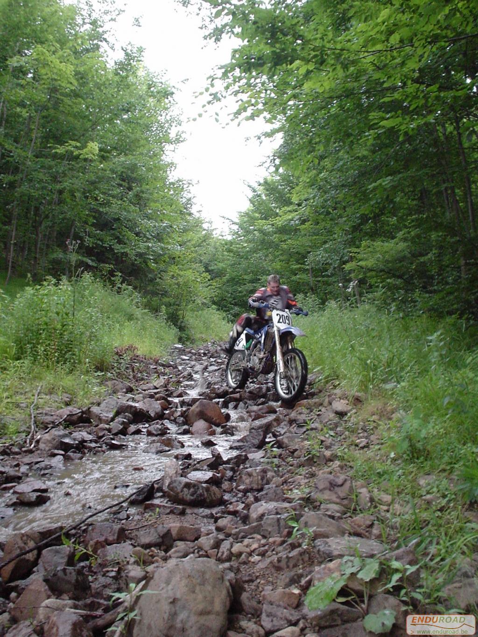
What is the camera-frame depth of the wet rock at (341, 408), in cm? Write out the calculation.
Edges: (331, 407), (350, 407)
Real span parallel to the image plane ~ 21.3 cm
Span in the image = 350 - 331 = 19 px
Focal length ~ 460 px
Distance from the camera = focal length * real span / span in the image = 460 * 21.3 / 19 = 515.7 cm
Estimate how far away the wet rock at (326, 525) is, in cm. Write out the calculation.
Edges: (303, 515), (342, 536)
Real span parallel to the image plane ~ 25.8 cm
Span in the image = sqrt((342 - 303)**2 + (536 - 515)**2) = 44 px
Distance from the camera = focal length * real span / span in the image = 460 * 25.8 / 44 = 269.7 cm
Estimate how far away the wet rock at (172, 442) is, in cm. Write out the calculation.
Edges: (159, 437), (183, 448)
Real span parallel to the image plane ~ 27.2 cm
Span in the image = sqrt((183 - 159)**2 + (448 - 437)**2) = 26 px
Distance from the camera = focal length * real span / span in the image = 460 * 27.2 / 26 = 481.2 cm
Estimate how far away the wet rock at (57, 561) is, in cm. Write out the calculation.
Edges: (37, 567), (74, 552)
Real span parallel to the image plane ~ 20.9 cm
Span in the image = sqrt((74 - 37)**2 + (567 - 552)**2) = 40 px
Distance from the camera = focal length * real span / span in the image = 460 * 20.9 / 40 = 240.3 cm
